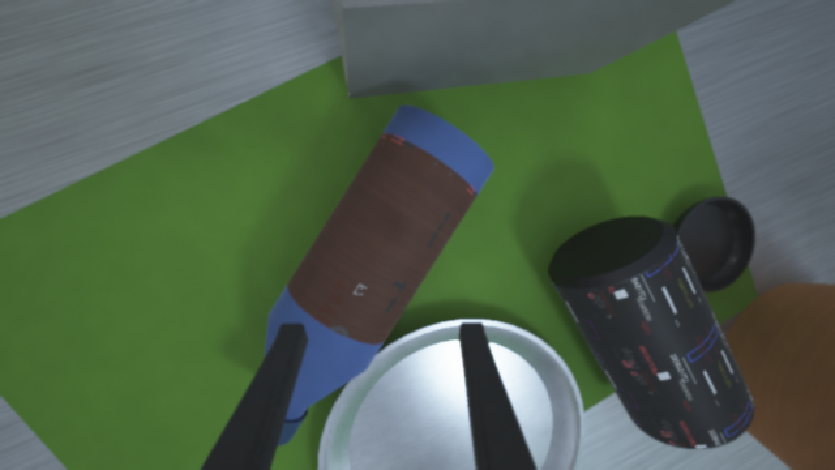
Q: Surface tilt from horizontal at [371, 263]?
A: about 6 deg
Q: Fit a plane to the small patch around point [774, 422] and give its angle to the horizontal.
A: about 79 deg
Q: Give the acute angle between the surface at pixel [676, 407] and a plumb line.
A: about 52 deg
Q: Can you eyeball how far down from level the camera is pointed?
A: about 77 deg
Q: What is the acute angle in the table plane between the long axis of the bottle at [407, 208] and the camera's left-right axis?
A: about 57 deg
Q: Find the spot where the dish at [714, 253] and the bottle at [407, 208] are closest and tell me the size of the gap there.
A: about 143 millimetres
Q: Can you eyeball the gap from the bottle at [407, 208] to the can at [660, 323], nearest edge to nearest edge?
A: about 64 millimetres
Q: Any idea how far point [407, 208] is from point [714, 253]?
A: about 236 millimetres
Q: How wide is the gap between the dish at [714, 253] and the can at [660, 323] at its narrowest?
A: about 22 millimetres
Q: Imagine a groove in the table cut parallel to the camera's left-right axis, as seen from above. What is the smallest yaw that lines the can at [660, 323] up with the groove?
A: about 57 deg
